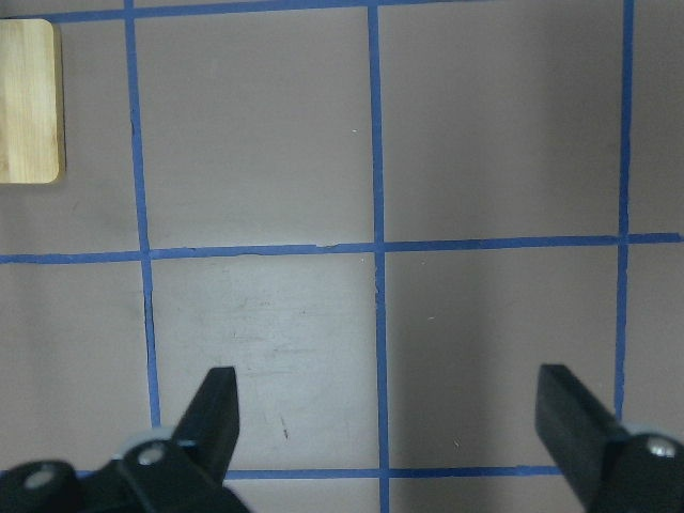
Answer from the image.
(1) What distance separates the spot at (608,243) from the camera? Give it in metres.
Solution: 0.493
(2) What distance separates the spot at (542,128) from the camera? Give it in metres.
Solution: 0.484
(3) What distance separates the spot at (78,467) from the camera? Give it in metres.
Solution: 0.538
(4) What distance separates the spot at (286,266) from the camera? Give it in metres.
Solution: 0.508
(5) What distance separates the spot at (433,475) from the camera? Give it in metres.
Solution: 0.524
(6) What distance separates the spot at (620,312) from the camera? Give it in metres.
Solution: 0.500
